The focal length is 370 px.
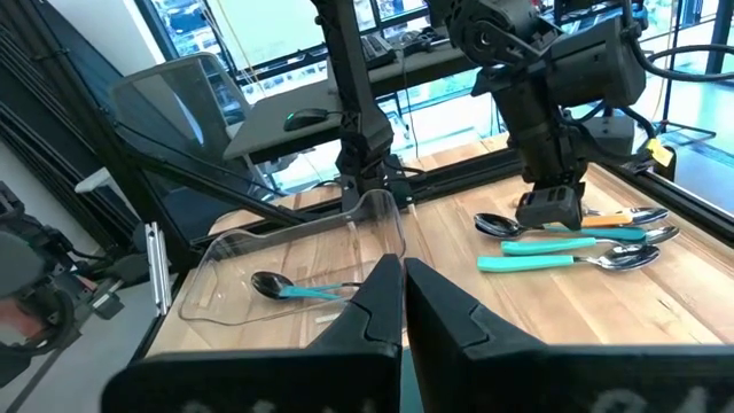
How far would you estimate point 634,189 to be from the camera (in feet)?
1.720

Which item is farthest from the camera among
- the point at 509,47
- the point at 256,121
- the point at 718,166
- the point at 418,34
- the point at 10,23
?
the point at 718,166

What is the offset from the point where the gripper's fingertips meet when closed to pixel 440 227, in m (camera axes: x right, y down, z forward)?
(0.092, 0.015, 0.464)

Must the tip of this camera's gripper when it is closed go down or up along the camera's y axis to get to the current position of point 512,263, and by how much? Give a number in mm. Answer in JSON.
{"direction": "down", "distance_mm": 52}

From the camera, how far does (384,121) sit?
0.579 m

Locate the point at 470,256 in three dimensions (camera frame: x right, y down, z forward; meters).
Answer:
(0.130, 0.068, 0.500)

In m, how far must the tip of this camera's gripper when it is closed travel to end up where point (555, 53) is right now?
0.327

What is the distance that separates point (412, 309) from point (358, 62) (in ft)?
1.607

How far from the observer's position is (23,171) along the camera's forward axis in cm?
230.3

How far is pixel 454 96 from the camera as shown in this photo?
350.8 cm

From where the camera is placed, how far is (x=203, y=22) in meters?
2.930

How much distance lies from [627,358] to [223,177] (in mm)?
665

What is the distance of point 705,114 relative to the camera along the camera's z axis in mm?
2288

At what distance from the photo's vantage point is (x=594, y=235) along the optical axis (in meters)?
0.461

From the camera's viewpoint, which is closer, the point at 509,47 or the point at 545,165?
the point at 509,47

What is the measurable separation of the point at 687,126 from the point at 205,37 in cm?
344.8

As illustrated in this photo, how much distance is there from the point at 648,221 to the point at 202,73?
1822 mm

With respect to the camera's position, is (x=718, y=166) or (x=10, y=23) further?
(x=718, y=166)

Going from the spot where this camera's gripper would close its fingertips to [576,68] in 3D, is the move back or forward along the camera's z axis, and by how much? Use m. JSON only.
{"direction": "forward", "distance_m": 0.223}

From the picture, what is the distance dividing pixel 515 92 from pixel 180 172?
0.493 m

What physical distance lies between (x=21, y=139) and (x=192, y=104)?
1.196m

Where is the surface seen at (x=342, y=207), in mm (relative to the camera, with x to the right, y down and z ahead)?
(-57, 2, 666)

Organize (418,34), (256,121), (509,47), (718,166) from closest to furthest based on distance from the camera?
(509,47) < (418,34) < (256,121) < (718,166)

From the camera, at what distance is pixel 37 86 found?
218.6cm

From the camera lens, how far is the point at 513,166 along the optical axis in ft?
2.125

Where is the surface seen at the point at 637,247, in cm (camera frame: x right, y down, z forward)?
(30.3, 4.8, 42.5)

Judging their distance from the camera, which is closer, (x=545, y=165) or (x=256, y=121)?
(x=545, y=165)
